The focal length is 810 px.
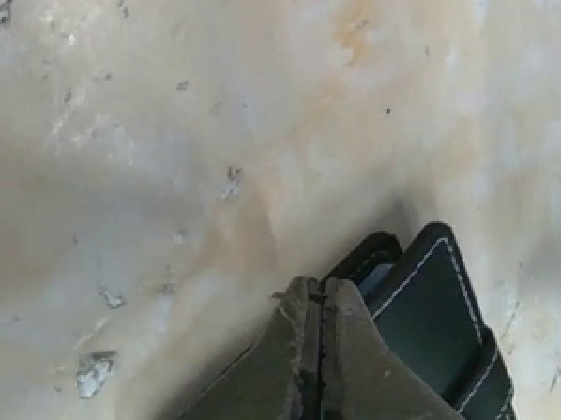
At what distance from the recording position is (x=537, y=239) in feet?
0.761

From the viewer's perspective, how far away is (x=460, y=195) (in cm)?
20.3

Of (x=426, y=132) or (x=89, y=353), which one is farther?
(x=426, y=132)

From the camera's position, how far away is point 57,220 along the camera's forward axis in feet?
0.448

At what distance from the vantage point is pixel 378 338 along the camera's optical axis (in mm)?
115

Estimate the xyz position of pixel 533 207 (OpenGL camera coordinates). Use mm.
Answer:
(72, 1, -226)

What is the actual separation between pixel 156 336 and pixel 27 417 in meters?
0.027

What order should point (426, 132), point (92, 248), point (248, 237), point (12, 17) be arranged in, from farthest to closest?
point (426, 132), point (248, 237), point (92, 248), point (12, 17)

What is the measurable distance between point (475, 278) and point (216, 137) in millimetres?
99

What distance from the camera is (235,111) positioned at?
0.152 metres

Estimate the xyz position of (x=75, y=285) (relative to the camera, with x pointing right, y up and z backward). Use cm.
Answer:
(-3.5, -1.3, -14.3)

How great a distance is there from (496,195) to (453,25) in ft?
0.172

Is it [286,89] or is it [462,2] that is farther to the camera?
[462,2]

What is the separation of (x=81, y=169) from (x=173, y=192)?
0.061 feet

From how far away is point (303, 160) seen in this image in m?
0.167

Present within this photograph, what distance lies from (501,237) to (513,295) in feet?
0.074

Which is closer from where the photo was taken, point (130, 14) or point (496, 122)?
point (130, 14)

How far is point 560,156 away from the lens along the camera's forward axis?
0.742 ft

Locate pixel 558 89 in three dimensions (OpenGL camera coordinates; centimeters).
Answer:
(7.5, 3.3, -21.5)

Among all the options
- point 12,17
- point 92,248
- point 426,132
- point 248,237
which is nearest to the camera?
point 12,17

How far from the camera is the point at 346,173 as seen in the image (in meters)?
0.175

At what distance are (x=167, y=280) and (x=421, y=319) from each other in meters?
0.060

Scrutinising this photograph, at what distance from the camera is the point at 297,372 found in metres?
0.102
